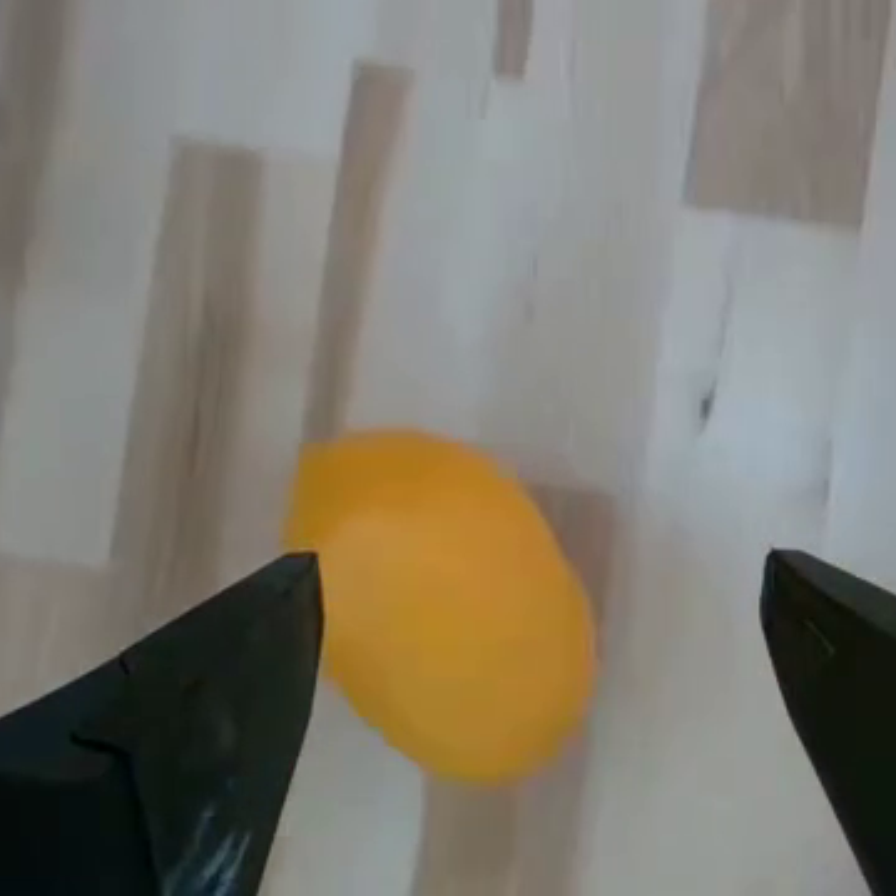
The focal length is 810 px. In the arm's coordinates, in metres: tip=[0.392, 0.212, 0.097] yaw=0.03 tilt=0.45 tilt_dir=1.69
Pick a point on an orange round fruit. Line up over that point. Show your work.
Orange round fruit: at (446, 598)
Spot straight below the gripper: (534, 569)
Error right in the image ≈ -0.017 m
Error up in the image ≈ -0.004 m
Image right, in the arm's axes = (cos(yaw), sin(yaw)) = (cos(0.03), sin(0.03)) = (1.000, 0.030)
Image up, in the arm's axes = (-sin(yaw), cos(yaw)) = (-0.030, 1.000)
Move = error right × image right + error up × image up = -0.017 × (1.000, 0.030) + (-0.004) × (-0.030, 1.000) = (-0.017, -0.005) m
Goal = tip + move = (0.392, 0.212) + (-0.017, -0.005) = (0.375, 0.207) m
Length of the move = √((-0.017)² + (-0.005)²) = 0.018 m
Lined up before moving (within 0.02 m)? 0.018 < 0.02, so yes
